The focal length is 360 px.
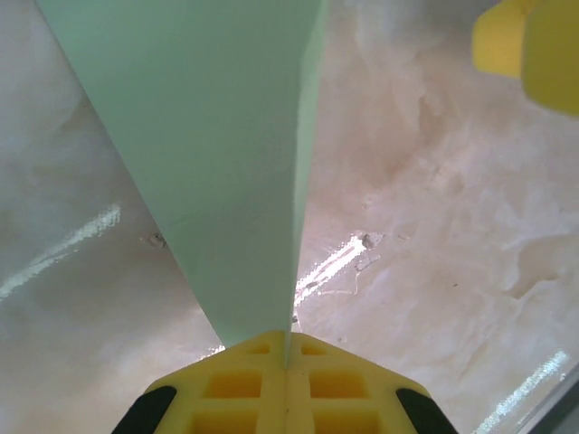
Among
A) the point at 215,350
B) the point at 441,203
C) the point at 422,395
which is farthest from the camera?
the point at 441,203

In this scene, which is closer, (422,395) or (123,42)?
(422,395)

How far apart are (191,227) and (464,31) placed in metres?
0.137

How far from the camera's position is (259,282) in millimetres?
136

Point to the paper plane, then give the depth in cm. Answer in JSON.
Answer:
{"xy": [217, 145], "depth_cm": 12.4}

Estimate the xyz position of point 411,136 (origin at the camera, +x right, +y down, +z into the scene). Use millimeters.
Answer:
(52, -34, 146)

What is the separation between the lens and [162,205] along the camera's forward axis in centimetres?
12.0

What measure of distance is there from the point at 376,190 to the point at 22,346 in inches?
5.36

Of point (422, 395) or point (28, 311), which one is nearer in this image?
point (422, 395)

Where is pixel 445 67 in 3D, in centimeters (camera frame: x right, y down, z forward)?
(6.7, -6.3, 14.6)

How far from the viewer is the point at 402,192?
148mm

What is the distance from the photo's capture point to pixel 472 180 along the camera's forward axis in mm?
159

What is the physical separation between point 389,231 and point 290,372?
0.094m

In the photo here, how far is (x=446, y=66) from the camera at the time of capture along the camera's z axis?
0.147 metres

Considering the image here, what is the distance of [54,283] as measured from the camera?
11.3 cm

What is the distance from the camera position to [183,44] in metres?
0.116

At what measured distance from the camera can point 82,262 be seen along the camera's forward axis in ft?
0.376

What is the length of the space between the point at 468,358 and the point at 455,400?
2.2cm
